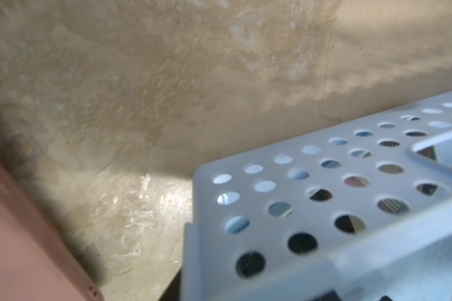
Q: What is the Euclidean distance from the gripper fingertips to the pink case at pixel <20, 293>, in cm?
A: 10.1
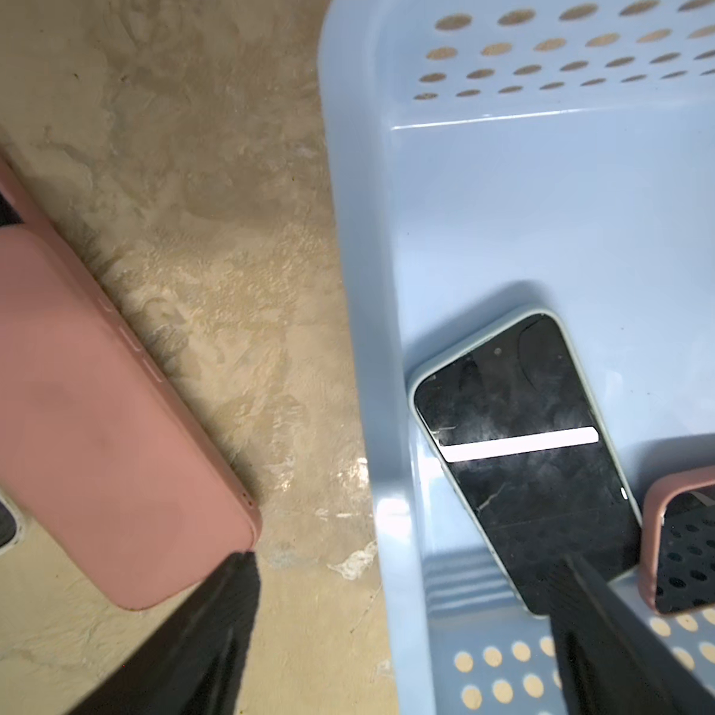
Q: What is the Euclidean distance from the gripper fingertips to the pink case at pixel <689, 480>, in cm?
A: 16.6
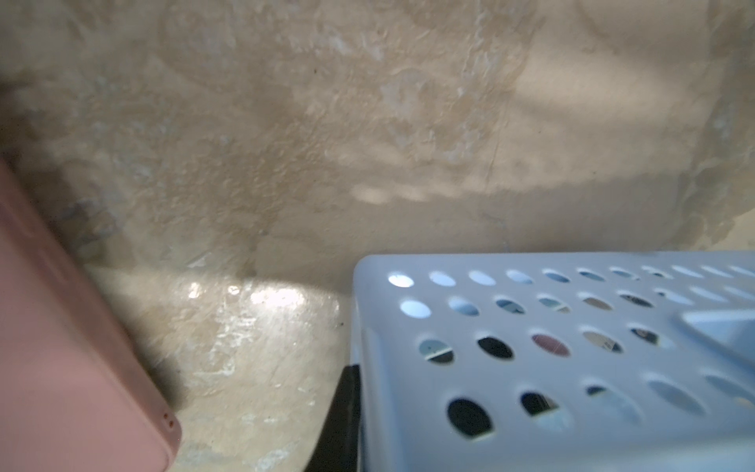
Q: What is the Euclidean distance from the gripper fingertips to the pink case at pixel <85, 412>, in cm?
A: 9.0
